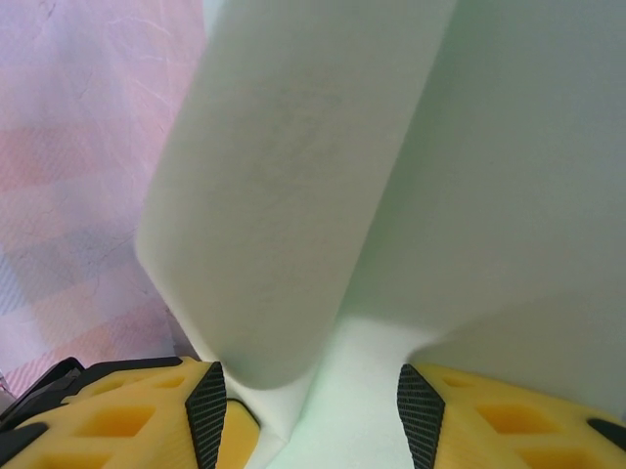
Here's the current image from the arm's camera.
Query: Which is at a greater distance from the camera, the point at (239, 247) or the point at (129, 120)?
Result: The point at (129, 120).
Query: How far does the camera sit from the point at (395, 384)?
Result: 9.6 centimeters.
Query: Next: the point at (488, 339) or the point at (117, 56), which is closer to the camera?
Result: The point at (488, 339).
